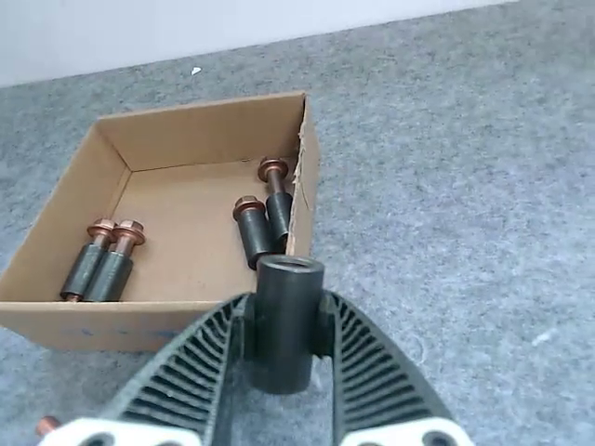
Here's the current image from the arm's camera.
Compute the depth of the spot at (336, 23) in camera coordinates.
~0.407 m.

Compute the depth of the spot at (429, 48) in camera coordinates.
~0.362 m.

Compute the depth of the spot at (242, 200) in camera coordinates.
~0.265 m.

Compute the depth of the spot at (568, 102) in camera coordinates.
~0.288 m.

